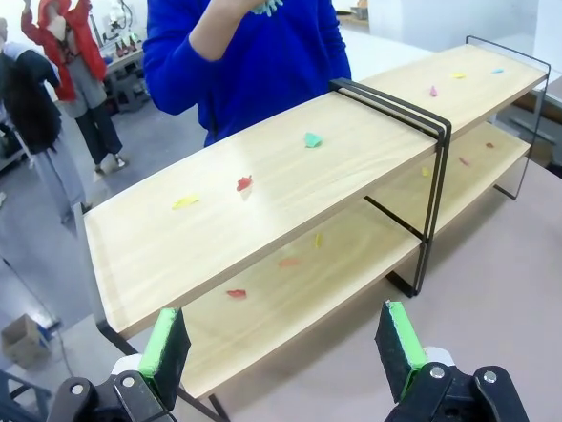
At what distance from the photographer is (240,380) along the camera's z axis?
1.784ft

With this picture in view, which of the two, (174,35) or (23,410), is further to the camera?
(23,410)

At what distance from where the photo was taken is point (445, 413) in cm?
8.5

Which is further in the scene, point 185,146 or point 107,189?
point 185,146

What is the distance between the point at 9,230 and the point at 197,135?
204.6 centimetres

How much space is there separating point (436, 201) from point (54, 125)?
236.0 centimetres

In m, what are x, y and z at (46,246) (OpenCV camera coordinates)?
(-1.835, 0.263, 2.264)

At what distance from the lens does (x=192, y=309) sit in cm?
47.6

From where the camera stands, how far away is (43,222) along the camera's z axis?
2.504m

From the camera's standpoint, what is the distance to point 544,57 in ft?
4.753

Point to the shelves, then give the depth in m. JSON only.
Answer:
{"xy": [265, 179], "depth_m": 0.370}

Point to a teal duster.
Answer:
[267,6]

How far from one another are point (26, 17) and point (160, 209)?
224.5 cm

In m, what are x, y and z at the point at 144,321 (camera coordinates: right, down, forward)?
(-0.115, 0.092, 0.266)

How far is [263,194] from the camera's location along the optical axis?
352 mm

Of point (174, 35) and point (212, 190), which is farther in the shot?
point (174, 35)

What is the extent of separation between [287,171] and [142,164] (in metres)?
2.881

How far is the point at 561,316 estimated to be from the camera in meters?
0.492

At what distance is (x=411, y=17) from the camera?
5.391 ft
